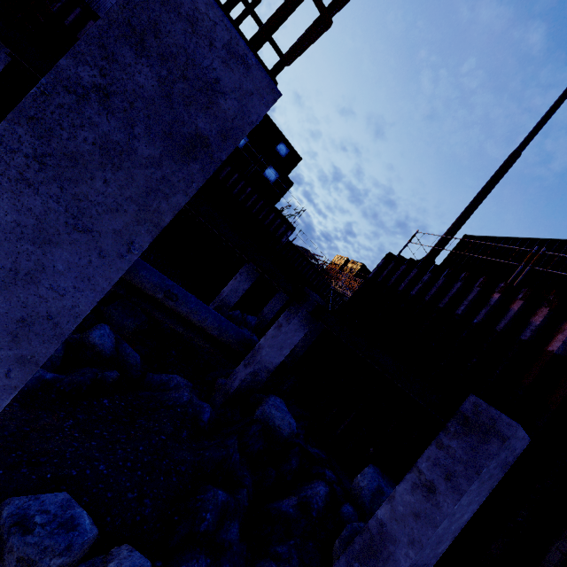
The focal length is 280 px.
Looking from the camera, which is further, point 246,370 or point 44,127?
point 246,370

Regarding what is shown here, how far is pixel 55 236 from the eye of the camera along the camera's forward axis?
1.12m

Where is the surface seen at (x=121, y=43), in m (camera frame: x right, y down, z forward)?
(-0.59, -0.88, 1.04)

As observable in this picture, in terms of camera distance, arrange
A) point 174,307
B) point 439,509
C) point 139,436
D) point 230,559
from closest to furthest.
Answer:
point 439,509, point 230,559, point 139,436, point 174,307

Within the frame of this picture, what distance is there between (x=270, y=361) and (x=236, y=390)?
119cm

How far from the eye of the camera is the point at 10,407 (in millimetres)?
4617

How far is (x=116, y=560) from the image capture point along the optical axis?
290cm

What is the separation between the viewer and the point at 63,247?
114 centimetres

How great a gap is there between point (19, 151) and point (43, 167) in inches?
3.1

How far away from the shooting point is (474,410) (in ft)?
12.5

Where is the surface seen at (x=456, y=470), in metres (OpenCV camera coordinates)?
(2.18, 2.36, 3.56)

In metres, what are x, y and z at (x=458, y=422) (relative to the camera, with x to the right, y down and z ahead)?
(2.38, 1.89, 3.86)

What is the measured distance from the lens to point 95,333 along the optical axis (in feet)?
23.0

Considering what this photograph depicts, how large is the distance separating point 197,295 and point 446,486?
47.1 ft

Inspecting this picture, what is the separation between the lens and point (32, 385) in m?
5.15

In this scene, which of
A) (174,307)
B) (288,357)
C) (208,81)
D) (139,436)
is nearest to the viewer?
(208,81)

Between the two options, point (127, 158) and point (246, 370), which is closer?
point (127, 158)

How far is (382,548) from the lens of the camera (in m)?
3.59

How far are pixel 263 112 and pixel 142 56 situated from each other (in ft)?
1.65

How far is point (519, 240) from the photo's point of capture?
360 inches

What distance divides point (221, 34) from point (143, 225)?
842mm

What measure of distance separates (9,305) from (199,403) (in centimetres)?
643

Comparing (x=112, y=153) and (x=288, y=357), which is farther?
(x=288, y=357)
